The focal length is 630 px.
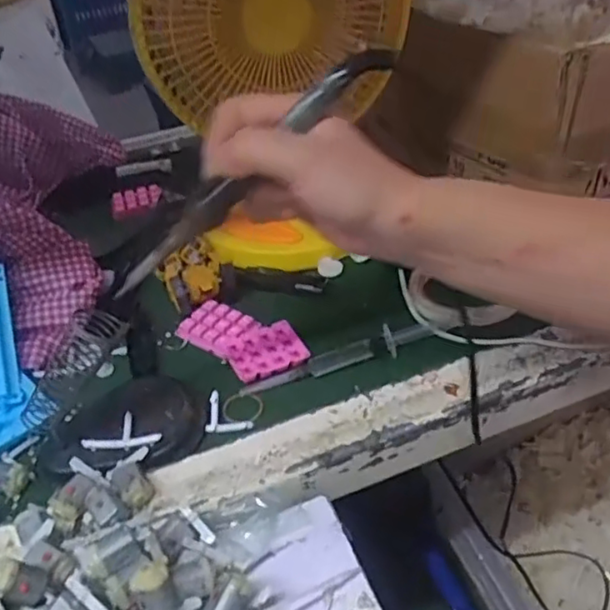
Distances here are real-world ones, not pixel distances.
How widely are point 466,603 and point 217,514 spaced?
0.450 metres

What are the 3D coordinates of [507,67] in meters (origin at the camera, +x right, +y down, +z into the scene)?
(0.170, -0.199, 0.532)

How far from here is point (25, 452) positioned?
1.510 ft

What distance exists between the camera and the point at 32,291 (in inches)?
22.24

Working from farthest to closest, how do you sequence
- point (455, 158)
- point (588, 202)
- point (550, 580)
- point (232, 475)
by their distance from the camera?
1. point (550, 580)
2. point (455, 158)
3. point (232, 475)
4. point (588, 202)

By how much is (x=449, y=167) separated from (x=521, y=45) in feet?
0.576

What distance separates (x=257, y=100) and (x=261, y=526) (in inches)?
10.14

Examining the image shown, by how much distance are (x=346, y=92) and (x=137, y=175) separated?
1.128 ft

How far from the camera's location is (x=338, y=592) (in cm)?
36.4

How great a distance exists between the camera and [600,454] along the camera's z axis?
957 mm

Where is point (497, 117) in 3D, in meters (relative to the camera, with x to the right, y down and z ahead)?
(0.171, -0.167, 0.564)

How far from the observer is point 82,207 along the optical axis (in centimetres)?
75.6

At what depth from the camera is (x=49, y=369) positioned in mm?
515

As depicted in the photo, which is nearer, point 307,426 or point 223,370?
point 307,426

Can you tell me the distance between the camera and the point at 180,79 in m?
0.493

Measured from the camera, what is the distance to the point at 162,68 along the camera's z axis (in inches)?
19.23

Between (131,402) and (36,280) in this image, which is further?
(36,280)

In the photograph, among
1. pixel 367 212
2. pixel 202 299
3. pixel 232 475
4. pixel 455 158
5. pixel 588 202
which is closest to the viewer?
pixel 367 212

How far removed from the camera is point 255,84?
51.2 cm

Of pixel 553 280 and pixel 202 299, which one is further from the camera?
pixel 202 299

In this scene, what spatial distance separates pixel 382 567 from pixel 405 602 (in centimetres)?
6.5

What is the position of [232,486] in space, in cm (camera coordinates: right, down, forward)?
(-4.7, 11.8, 41.2)

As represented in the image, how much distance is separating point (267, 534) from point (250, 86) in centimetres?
34.0
